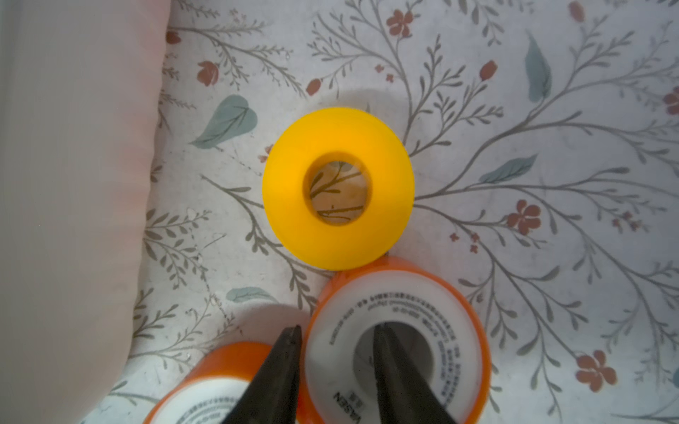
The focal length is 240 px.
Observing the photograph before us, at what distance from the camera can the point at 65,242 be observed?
2.85 inches

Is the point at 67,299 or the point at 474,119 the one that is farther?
the point at 474,119

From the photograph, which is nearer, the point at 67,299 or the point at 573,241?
the point at 67,299

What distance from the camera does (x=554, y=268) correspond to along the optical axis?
115 mm

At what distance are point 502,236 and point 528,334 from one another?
0.151 ft

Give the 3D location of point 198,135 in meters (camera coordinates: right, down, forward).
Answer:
(-0.068, -0.033, 0.117)

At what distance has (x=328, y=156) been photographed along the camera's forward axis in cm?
9.5

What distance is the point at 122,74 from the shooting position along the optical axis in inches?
3.45

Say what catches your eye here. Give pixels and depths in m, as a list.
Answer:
- orange spool (441, 330): 0.083 m
- plain yellow spool (337, 187): 0.116 m

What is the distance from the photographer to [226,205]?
0.383ft

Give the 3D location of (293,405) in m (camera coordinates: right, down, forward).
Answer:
(-0.015, 0.064, 0.083)

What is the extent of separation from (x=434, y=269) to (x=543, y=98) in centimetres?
9.4

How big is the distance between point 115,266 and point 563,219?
20.0cm

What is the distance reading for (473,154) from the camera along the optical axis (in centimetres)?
11.6

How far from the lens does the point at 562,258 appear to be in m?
0.12

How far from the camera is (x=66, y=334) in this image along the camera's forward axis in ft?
0.25

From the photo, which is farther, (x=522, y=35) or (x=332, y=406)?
(x=522, y=35)

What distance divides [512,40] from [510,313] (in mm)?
124
